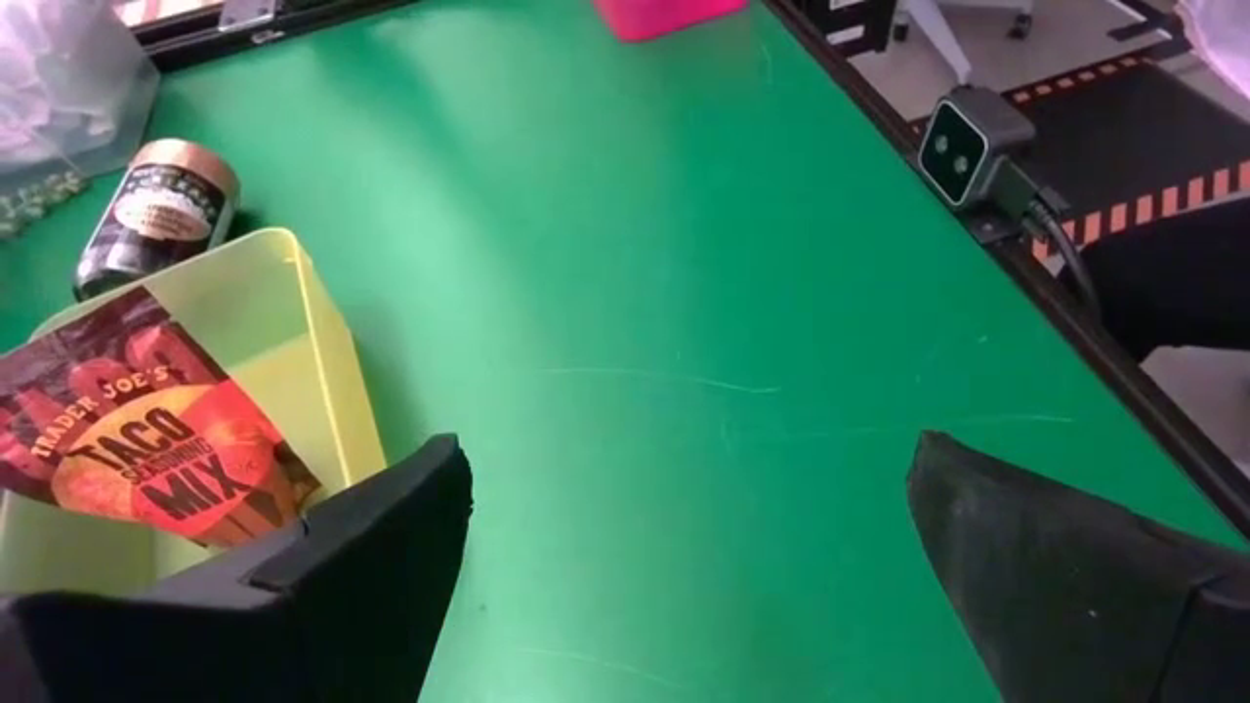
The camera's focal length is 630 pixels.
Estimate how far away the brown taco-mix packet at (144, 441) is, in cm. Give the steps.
Physical size ≈ 7.8 cm
Endpoints: (73, 510), (220, 369)
Size in pixels = √((220 − 73)² + (510 − 369)²) = 204 px
Distance from the camera = focal length × physical size / size in pixels = 630 × 7.8 / 204 = 24.1 cm
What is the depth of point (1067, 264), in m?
0.304
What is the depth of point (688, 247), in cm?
36.2
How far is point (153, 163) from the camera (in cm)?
38.0
